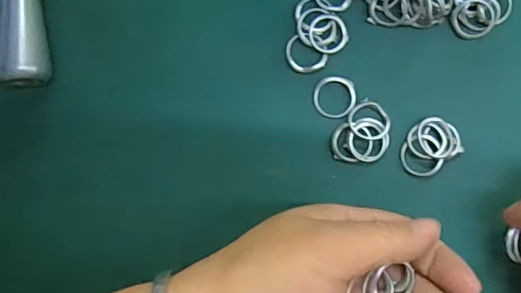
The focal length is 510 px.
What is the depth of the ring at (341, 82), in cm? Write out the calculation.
Opposite edges: (312, 97), (356, 97)
True span ~ 2.3 cm
Apparent span = 356 - 312 = 44 px
Distance = focal length * true span / apparent span = 510 * 2.3 / 44 = 26.7 cm
